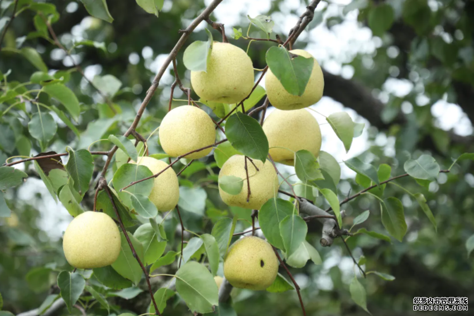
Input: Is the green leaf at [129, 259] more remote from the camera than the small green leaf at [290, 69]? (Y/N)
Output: Y.
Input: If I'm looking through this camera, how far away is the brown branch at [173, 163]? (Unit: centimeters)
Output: 87.0
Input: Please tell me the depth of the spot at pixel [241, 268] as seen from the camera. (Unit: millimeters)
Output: 932
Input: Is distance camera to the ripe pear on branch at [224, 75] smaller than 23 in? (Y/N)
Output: N.
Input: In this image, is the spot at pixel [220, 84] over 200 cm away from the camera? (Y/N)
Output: N.
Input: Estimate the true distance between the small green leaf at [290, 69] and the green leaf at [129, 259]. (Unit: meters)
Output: 0.378
